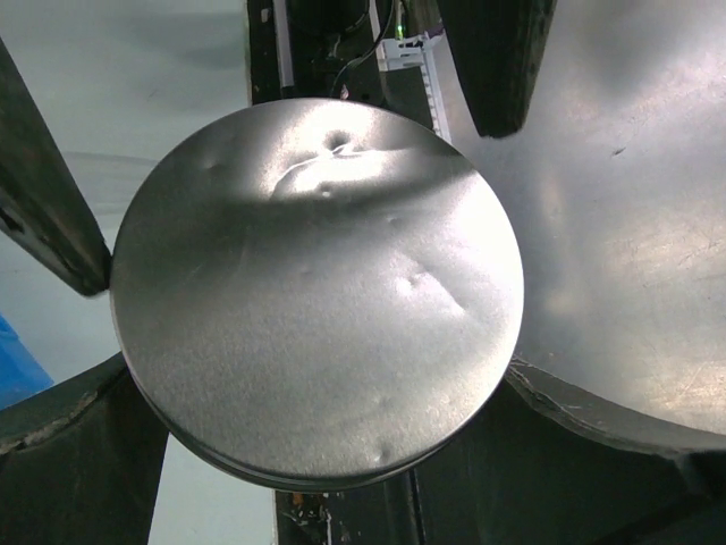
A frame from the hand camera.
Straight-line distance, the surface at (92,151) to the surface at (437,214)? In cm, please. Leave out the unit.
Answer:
36.6
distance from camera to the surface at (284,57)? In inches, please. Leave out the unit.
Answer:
16.2
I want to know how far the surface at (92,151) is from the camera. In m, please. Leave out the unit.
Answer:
0.373
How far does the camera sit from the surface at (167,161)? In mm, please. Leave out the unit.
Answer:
101
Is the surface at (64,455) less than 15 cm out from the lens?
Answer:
Yes
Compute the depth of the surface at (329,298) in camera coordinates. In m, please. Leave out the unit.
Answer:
0.093
